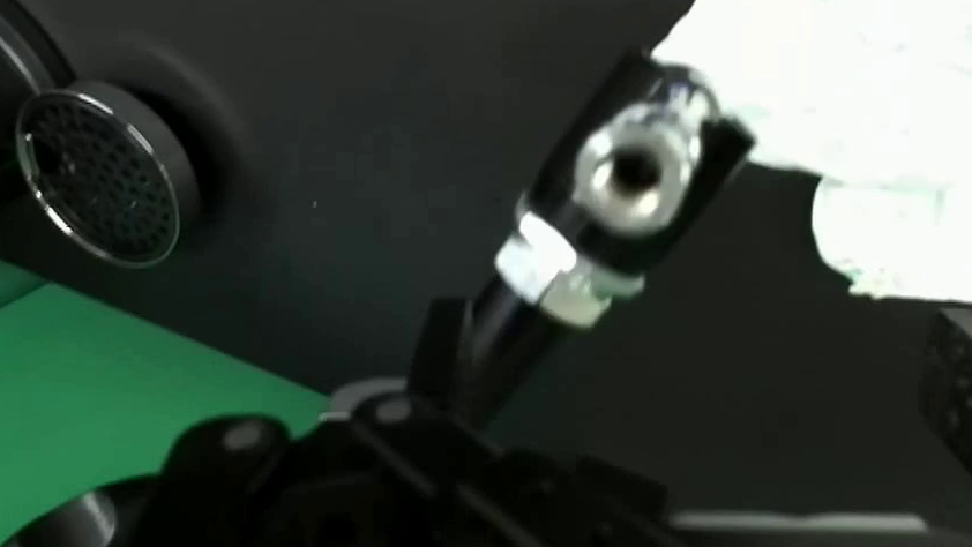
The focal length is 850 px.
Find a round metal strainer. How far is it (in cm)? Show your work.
Location: (105, 164)
Edge pixels: (48, 92), (169, 253)
Span in pixels = sqrt((169 - 48)^2 + (253 - 92)^2) = 201 px
Actual span ≈ 8.6 cm
Depth = focal length * actual span / span in pixels = 850 * 8.6 / 201 = 36.4 cm
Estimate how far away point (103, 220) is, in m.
0.407
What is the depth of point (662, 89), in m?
0.156
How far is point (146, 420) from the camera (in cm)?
66.6
